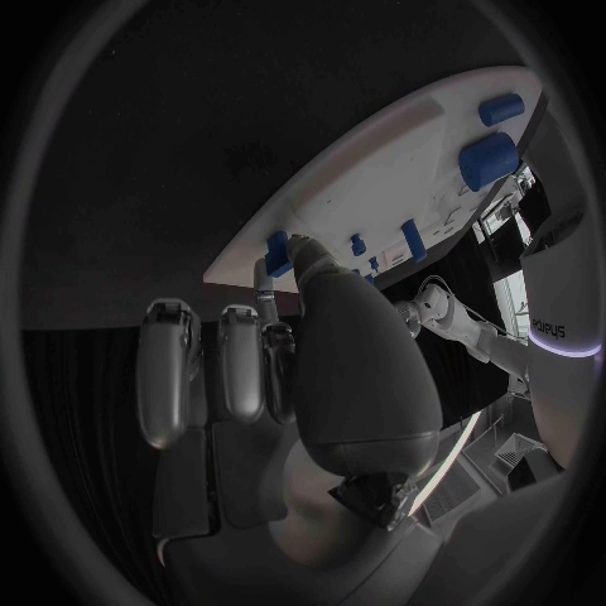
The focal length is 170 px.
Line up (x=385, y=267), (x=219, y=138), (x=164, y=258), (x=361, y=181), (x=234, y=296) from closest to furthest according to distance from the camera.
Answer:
(x=219, y=138)
(x=361, y=181)
(x=164, y=258)
(x=234, y=296)
(x=385, y=267)

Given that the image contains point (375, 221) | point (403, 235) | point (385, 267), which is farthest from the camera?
point (385, 267)

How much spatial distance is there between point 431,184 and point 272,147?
5.23 inches

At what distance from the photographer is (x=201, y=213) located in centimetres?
9.8

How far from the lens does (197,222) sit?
10.3 centimetres

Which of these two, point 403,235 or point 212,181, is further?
point 403,235

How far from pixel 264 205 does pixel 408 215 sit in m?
0.143

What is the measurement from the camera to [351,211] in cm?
11.8

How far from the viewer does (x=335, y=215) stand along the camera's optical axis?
11.6cm

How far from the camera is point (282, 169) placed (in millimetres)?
94

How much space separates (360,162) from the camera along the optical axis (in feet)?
0.259

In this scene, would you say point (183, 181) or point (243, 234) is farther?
point (243, 234)

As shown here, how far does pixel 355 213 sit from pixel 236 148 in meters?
0.092

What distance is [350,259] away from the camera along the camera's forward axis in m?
0.205

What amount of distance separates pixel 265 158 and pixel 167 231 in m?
0.080

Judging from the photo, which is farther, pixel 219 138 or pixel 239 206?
pixel 239 206

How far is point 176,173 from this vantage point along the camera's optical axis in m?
0.067

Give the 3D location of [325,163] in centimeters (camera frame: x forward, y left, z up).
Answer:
(8.9, -1.6, 6.7)

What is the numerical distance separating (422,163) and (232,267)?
0.576 feet

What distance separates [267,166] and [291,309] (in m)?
0.350

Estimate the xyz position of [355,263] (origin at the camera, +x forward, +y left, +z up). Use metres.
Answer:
(0.273, -0.095, 0.052)

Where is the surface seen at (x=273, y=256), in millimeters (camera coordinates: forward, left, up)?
(138, 21, 30)

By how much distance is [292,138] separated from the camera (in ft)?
0.252
